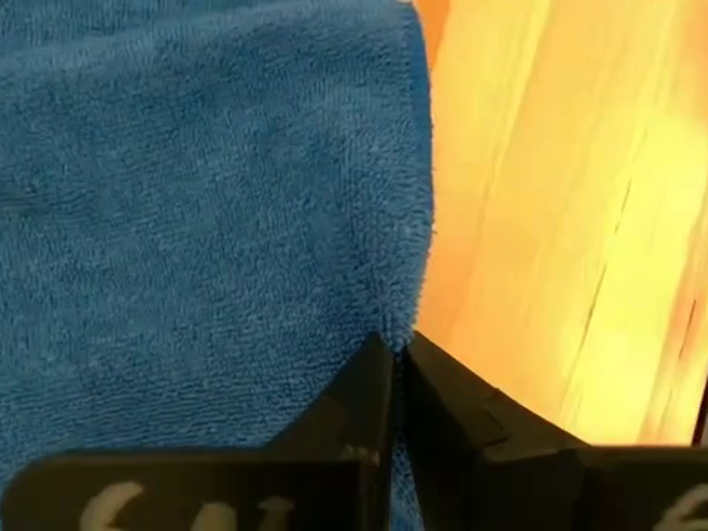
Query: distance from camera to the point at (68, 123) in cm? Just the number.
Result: 12.0
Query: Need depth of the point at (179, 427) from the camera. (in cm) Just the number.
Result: 11.3
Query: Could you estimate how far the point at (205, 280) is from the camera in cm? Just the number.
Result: 11.8
